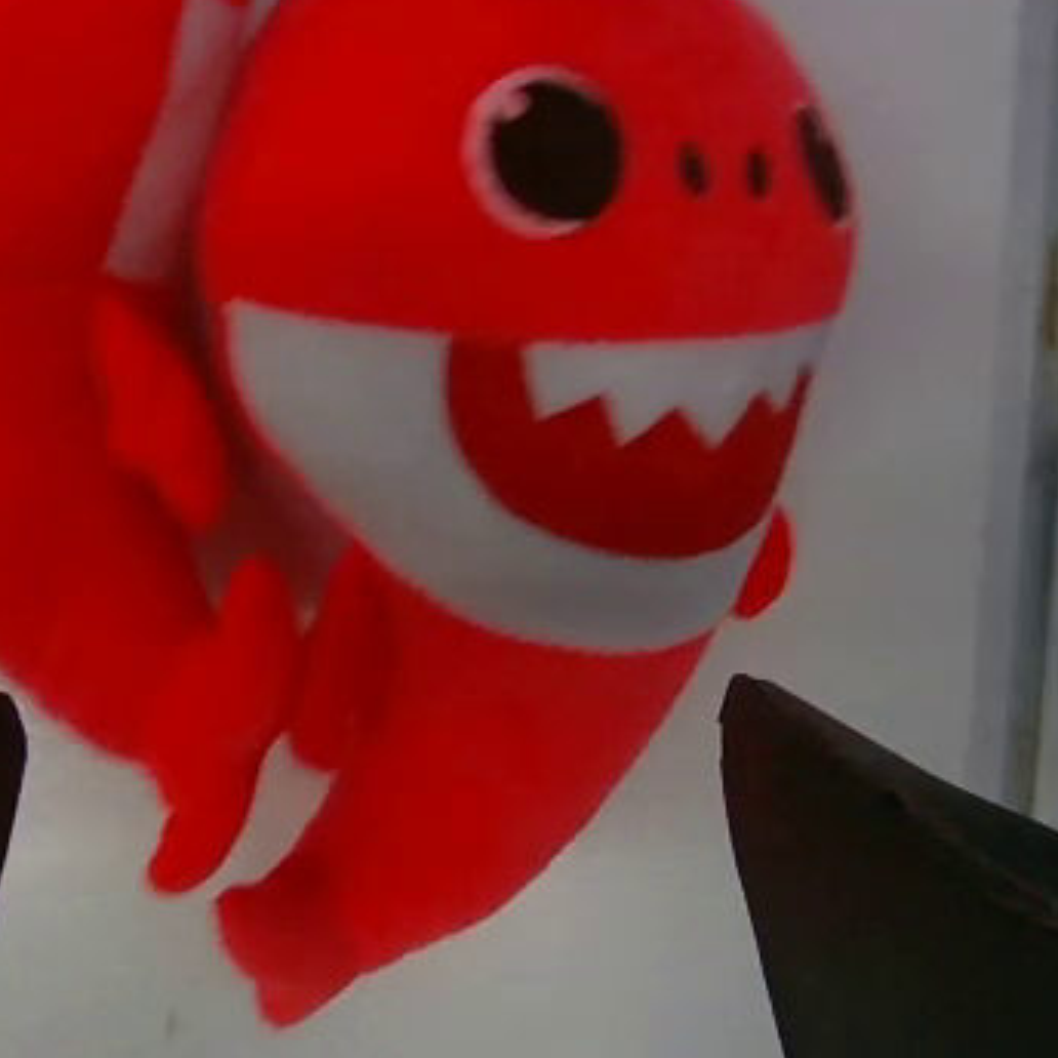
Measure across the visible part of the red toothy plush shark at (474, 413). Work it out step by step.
Real size ≈ 9.2 cm
Edge pixels: (251, 420), (805, 405)
Size in the image = sqrt((805 - 251)^2 + (420 - 405)^2) = 554 px
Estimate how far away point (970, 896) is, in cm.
8.3
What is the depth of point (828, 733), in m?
0.121
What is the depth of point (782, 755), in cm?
12.4
